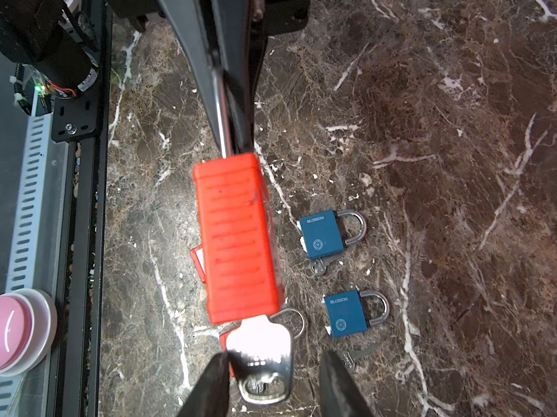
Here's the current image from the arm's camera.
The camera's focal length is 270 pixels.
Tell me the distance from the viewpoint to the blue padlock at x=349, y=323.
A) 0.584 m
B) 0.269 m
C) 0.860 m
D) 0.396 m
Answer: B
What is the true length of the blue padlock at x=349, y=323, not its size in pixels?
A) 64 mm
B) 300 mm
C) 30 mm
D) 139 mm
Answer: A
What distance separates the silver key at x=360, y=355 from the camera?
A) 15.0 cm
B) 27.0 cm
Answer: B
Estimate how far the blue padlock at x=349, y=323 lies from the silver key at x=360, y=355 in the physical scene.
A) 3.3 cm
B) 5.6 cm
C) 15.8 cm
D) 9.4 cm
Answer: A
